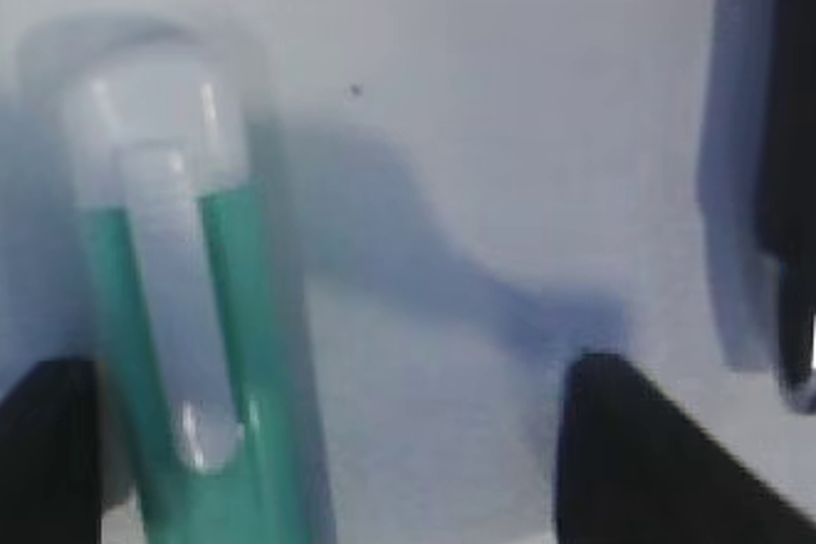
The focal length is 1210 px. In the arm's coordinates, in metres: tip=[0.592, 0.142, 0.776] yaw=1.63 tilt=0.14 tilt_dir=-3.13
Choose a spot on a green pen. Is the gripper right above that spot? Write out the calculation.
Green pen: at (221, 483)
Where the gripper would land: (327, 444)
Gap right in the image ≈ -0.010 m
Gap up in the image ≈ 0.000 m
Image right, in the arm's axes = (cos(yaw), sin(yaw)) = (cos(1.63), sin(1.63)) = (-0.059, 0.998)
Image up, in the arm's axes = (-sin(yaw), cos(yaw)) = (-0.998, -0.059)
Move = gap right × image right + gap up × image up = -0.010 × (-0.059, 0.998) + 0.000 × (-0.998, -0.059) = (0.001, -0.010) m
Goal = tip + move = (0.592, 0.142) + (0.001, -0.010) = (0.593, 0.132) m
Length of the move = √(0.001² + (-0.010)²) = 0.010 m
Lined up (within 0.02 m)? 0.010 < 0.02, so yes
